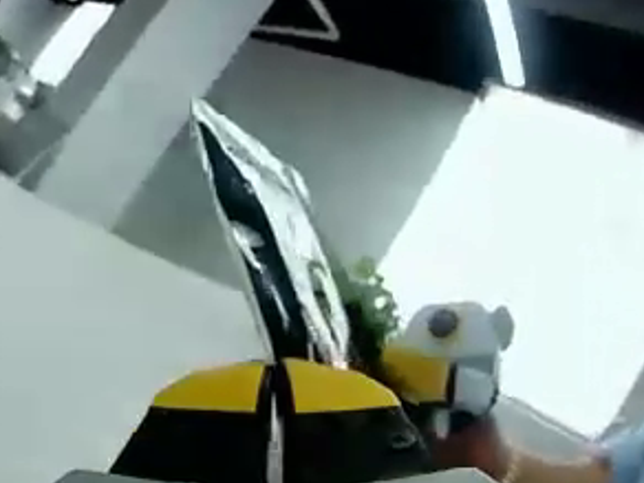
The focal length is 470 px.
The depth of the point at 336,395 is 9.6 cm.
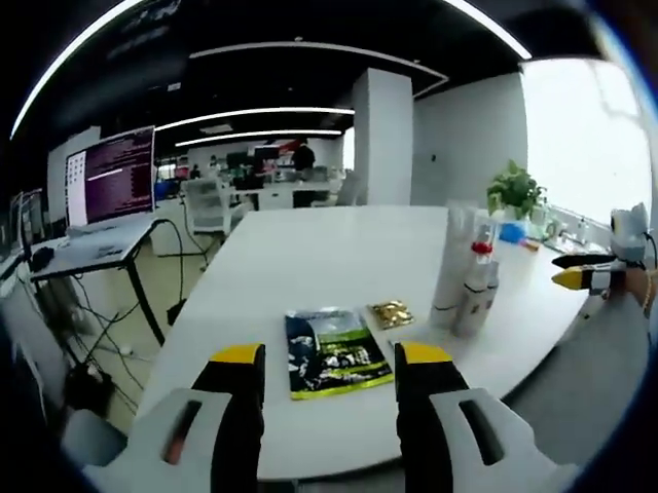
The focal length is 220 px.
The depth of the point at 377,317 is 32.0 cm.
